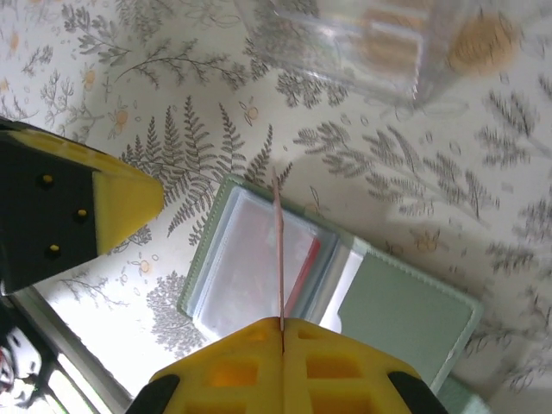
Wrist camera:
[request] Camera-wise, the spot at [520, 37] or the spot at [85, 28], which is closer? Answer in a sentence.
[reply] Of the spot at [520, 37] and the spot at [85, 28], the lower depth value goes to the spot at [520, 37].
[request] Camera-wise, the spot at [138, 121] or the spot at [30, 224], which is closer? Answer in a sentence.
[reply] Of the spot at [138, 121] and the spot at [30, 224], the lower depth value goes to the spot at [30, 224].
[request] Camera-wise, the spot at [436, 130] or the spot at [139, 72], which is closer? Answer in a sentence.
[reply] Of the spot at [436, 130] and the spot at [139, 72], the lower depth value goes to the spot at [436, 130].
